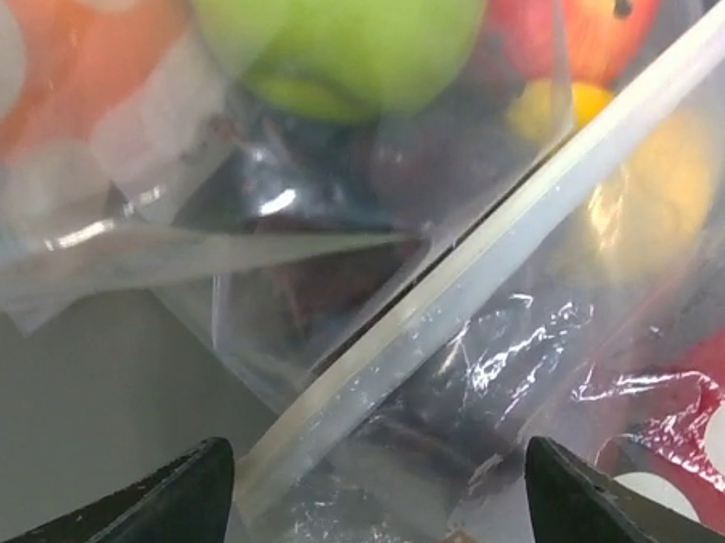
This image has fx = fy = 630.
Operator: distance left right from fingers to the bag at (92, 134)? Round it. Use a full sentence.
Robot: The off-center distance of the bag at (92, 134) from the gripper centerline is 6 cm to the left.
Operator: Would the bag at (92, 134) remain out ahead of the end effector after it moves 3 cm forward? True or false?
Robot: true
Operator: How far away is the fruit at (338, 47) from the hand's fingertips? Round it. Reply in plain English.
Robot: Straight-line range from the fingertips to the fruit at (338, 47): 9 cm.
